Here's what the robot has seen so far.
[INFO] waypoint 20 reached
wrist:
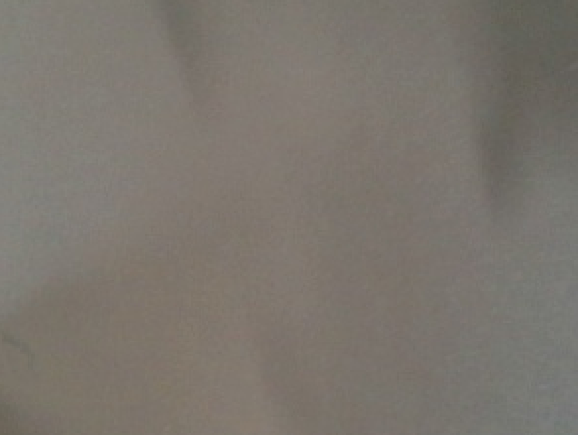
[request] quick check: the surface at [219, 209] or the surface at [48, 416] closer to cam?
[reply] The surface at [219, 209].
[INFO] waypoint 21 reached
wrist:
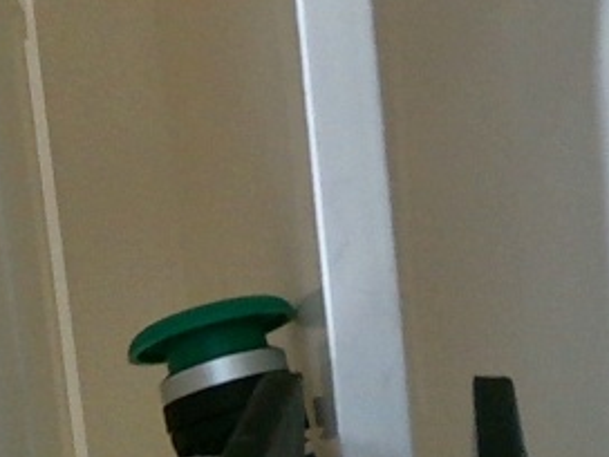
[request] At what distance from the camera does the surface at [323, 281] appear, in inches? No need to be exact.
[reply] 6 in.
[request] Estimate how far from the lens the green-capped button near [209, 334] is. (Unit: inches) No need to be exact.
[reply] 7 in.
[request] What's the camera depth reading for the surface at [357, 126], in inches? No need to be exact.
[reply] 5 in.
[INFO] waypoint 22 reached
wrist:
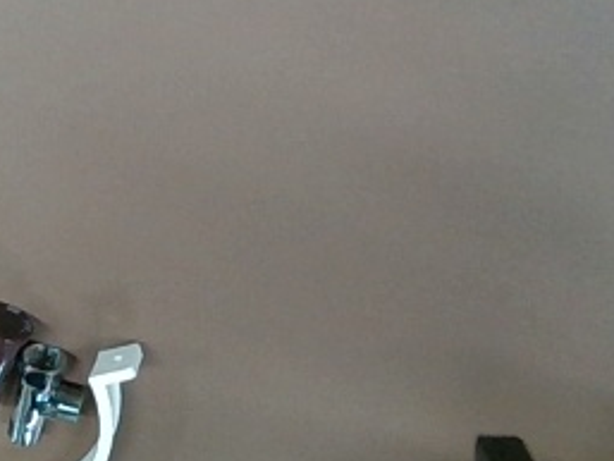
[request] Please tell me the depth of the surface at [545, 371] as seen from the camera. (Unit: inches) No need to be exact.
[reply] 21 in.
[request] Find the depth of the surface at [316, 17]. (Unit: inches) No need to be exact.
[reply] 17 in.
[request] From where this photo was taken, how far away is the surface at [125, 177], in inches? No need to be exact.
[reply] 19 in.
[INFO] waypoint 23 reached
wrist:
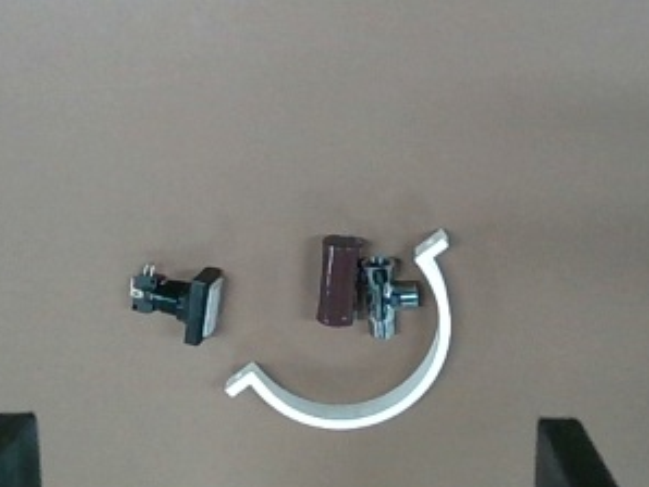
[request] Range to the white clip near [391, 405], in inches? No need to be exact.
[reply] 25 in.
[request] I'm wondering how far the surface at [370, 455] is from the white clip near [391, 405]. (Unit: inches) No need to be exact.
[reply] 2 in.
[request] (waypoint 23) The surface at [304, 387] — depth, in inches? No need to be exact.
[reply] 26 in.
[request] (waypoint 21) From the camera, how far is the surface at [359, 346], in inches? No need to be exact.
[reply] 6 in.
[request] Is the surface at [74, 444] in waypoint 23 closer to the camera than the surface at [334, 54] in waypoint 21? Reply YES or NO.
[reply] NO.
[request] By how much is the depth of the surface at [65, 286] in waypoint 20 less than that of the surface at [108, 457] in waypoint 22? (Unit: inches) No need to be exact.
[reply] 8 in.
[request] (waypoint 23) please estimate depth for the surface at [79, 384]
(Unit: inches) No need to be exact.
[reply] 26 in.
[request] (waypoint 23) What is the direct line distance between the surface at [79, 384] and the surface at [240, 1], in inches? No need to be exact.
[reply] 13 in.
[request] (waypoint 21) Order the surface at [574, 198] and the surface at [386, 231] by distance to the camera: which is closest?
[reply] The surface at [386, 231].
